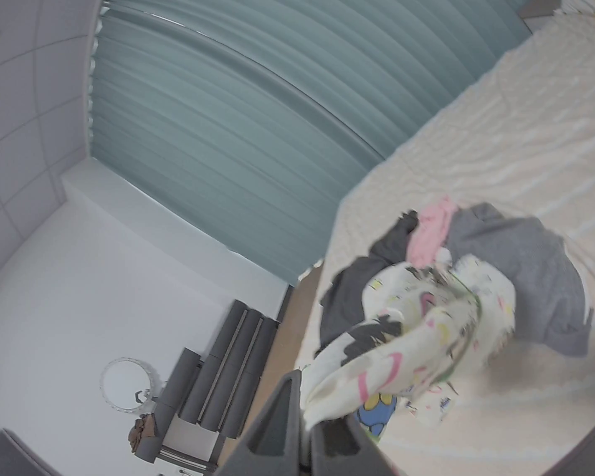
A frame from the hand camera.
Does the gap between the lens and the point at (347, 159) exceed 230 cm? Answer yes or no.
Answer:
no
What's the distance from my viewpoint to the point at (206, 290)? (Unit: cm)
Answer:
212.0 cm or so.
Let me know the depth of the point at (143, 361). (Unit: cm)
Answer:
It's about 153.5 cm away.
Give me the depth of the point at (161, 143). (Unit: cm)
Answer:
The point at (161, 143) sits about 163.7 cm away.
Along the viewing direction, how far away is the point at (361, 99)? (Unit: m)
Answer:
That's 1.142 m.
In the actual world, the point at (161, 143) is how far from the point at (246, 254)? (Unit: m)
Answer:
Estimated: 1.371 m.
